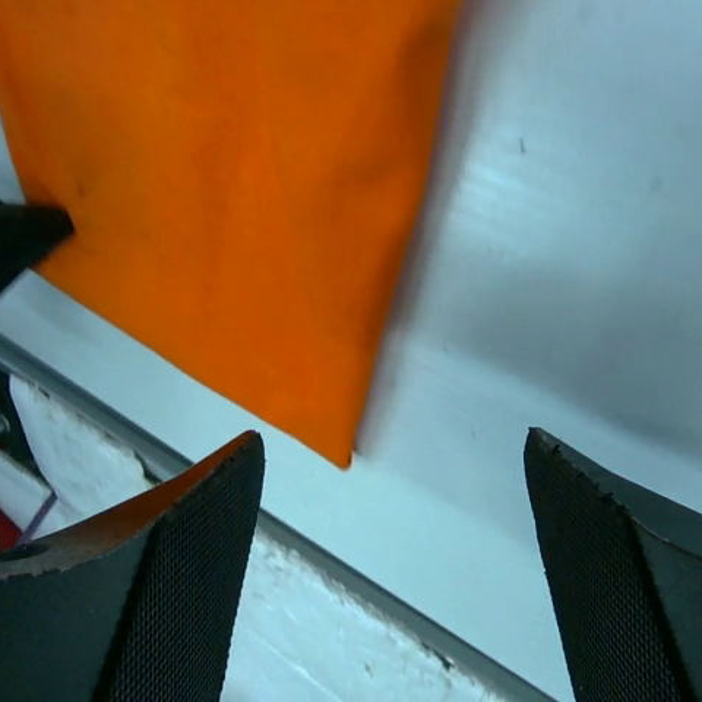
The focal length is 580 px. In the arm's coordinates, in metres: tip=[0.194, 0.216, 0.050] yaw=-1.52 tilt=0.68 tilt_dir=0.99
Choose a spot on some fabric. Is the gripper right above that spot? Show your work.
Fabric: pixel (231, 149)
Spot straight below the gripper: (470, 364)
Gap right in the picture ≈ -0.089 m
Gap up in the picture ≈ 0.058 m
Picture right, in the arm's axes = (cos(yaw), sin(yaw)) = (cos(-1.52), sin(-1.52)) = (0.051, -0.999)
Picture up, in the arm's axes = (-sin(yaw), cos(yaw)) = (0.999, 0.051)
Move = gap right * picture right + gap up * picture up = -0.089 * (0.051, -0.999) + 0.058 * (0.999, 0.051) = (0.053, 0.092) m
Goal = tip + move = (0.194, 0.216) + (0.053, 0.092) = (0.247, 0.308) m
Distance to move = sqrt(0.053^2 + 0.092^2) = 0.106 m
Lined up (within 0.02 m)? 0.106 >= 0.02, so no
